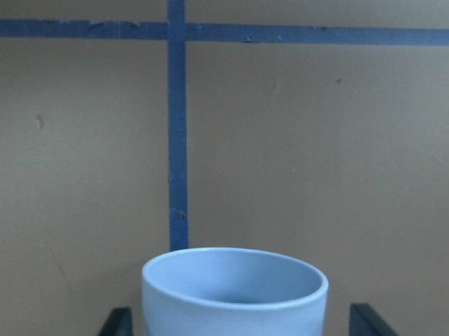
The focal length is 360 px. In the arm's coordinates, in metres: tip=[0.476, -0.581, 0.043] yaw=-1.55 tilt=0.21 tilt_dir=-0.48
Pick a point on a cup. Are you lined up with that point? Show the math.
Cup: pixel (226, 307)
Going straight down, the gripper lands at: (238, 314)
Gap right in the picture ≈ -0.010 m
Gap up in the picture ≈ 0.012 m
Picture right, in the arm's axes = (cos(yaw), sin(yaw)) = (cos(-1.55), sin(-1.55)) = (0.021, -1.000)
Picture up, in the arm's axes = (-sin(yaw), cos(yaw)) = (1.000, 0.021)
Move = gap right × picture right + gap up × picture up = -0.010 × (0.021, -1.000) + 0.012 × (1.000, 0.021) = (0.012, 0.010) m
Target = tip + move = (0.476, -0.581) + (0.012, 0.010) = (0.488, -0.571) m
Distance to move = √(0.012² + 0.010²) = 0.016 m
Lined up (within 0.02 m)? 0.016 < 0.02, so yes
